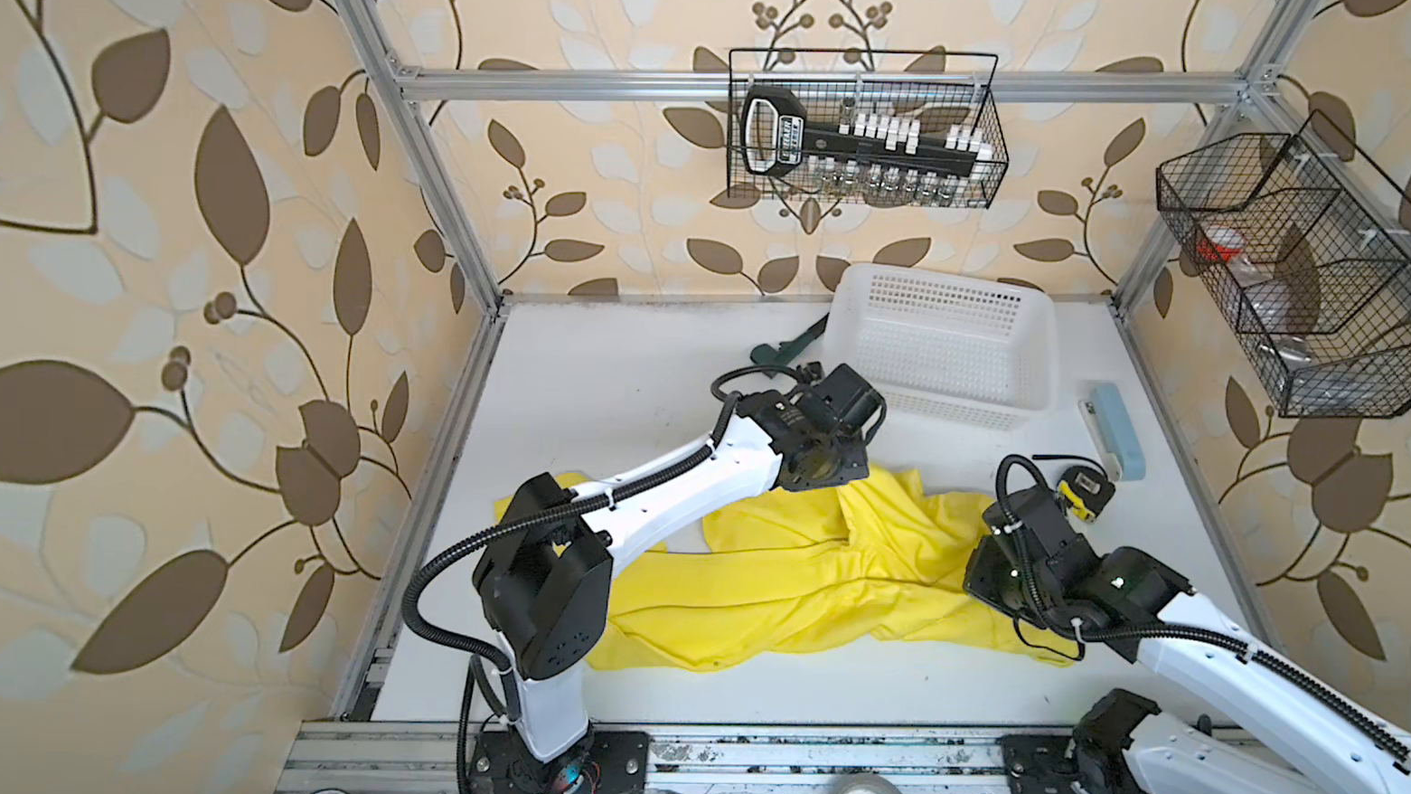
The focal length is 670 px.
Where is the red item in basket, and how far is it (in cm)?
(1216, 245), 82.6 cm
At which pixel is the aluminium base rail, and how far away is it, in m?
(415, 789), 0.750 m
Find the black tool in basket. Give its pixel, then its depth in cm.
(777, 132), 86.2 cm
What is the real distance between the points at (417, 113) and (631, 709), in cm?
88.2
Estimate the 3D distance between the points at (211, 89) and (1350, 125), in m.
1.245
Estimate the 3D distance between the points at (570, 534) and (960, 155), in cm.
64.8
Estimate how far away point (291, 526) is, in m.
0.765
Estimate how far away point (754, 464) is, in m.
0.562
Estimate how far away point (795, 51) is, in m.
0.910
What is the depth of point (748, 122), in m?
0.854
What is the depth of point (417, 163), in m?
1.011
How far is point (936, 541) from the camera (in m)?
0.832
